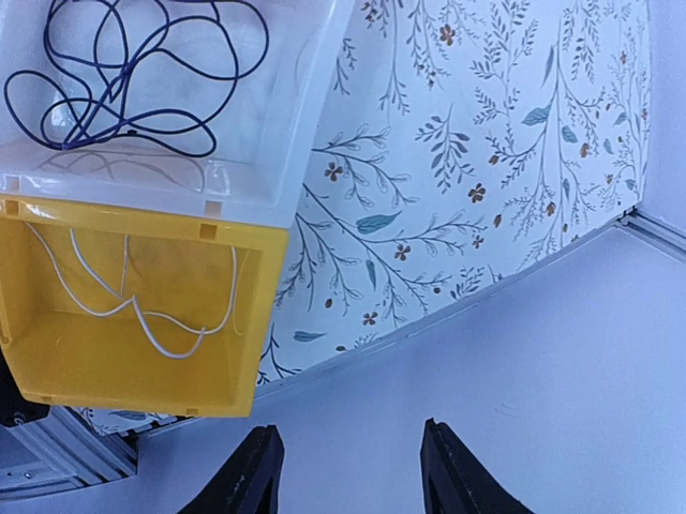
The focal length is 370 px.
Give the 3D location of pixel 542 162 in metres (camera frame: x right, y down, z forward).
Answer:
(0.181, -0.085, 0.293)

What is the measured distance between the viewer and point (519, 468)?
0.234 meters

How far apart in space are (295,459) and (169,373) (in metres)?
0.158

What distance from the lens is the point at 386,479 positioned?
25.8 centimetres

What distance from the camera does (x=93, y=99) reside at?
15.8 cm

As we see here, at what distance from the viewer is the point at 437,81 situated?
229 millimetres

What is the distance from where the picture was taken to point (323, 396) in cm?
34.1

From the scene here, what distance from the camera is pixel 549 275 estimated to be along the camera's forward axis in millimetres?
404

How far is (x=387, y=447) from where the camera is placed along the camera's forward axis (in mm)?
284

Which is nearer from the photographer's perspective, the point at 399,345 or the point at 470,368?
the point at 470,368

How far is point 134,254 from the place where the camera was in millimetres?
207

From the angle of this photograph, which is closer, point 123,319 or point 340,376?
point 123,319

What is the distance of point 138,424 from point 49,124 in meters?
0.254

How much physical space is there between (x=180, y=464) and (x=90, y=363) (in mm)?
193

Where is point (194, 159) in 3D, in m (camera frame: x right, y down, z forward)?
(-0.084, -0.054, 0.188)

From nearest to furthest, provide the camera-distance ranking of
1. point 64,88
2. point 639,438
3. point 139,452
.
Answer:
point 64,88
point 639,438
point 139,452

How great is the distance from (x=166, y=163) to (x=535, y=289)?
0.399m
